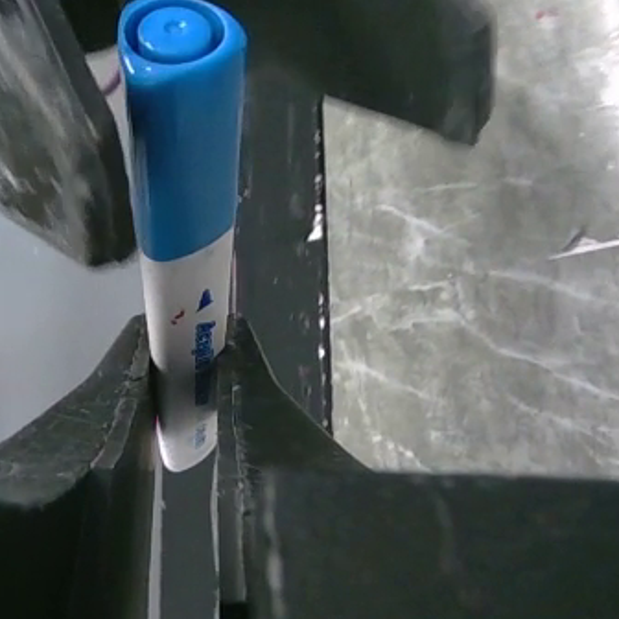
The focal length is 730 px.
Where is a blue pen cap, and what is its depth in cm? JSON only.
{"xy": [185, 48], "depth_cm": 6.6}
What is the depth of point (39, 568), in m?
0.051
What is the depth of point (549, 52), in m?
0.279
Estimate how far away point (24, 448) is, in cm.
8.1
